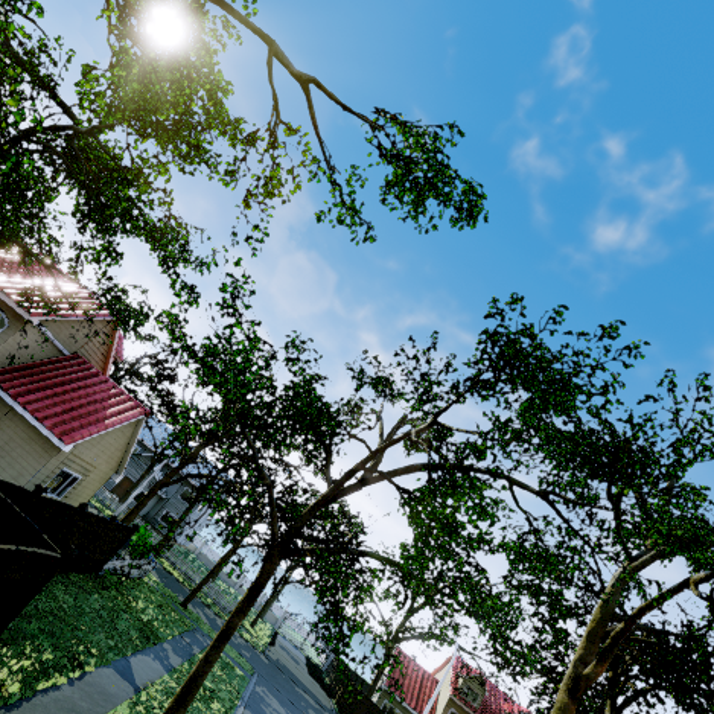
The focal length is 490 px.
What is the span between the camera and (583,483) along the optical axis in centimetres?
2625

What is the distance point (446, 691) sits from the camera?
46.2m

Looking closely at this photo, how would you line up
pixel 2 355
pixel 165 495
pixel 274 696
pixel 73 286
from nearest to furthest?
1. pixel 2 355
2. pixel 73 286
3. pixel 274 696
4. pixel 165 495

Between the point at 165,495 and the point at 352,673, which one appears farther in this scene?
the point at 352,673

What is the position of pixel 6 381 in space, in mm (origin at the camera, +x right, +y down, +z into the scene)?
(-15461, 1053, 20913)

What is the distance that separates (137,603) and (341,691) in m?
29.3

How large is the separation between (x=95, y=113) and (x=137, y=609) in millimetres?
20268

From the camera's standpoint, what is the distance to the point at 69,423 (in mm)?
20626

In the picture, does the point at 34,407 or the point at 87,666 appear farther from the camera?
the point at 34,407

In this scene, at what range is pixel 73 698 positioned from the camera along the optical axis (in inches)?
441

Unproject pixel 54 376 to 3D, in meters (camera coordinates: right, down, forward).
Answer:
(-14.44, 0.92, 22.65)

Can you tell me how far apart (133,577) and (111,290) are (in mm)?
17278

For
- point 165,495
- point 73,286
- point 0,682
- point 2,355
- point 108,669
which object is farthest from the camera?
point 165,495

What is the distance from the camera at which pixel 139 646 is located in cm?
1759

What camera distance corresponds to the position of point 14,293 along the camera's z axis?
2144 cm

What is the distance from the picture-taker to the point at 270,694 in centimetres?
2694

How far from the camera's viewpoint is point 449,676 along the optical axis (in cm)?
4774

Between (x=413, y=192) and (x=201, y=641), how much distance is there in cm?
2453

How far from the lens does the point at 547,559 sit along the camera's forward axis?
45.9ft

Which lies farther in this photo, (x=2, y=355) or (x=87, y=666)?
(x=2, y=355)

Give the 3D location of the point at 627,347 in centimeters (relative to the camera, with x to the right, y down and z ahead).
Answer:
(547, -20, 1010)

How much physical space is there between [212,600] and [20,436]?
2725cm

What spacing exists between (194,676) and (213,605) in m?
30.0
